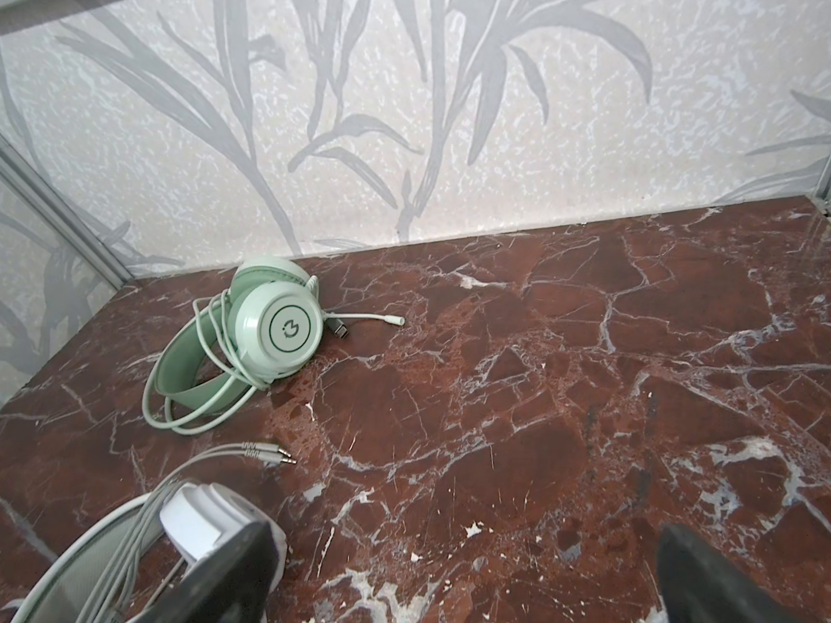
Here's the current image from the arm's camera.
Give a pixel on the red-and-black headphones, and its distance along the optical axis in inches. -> I don't see the red-and-black headphones anywhere in the frame.
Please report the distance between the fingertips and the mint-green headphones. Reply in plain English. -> Around 15.3 in to the mint-green headphones.
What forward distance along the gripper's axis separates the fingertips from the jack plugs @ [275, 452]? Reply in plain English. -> Around 9.6 in to go.
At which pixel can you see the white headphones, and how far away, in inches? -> [191, 521], 10.4 in
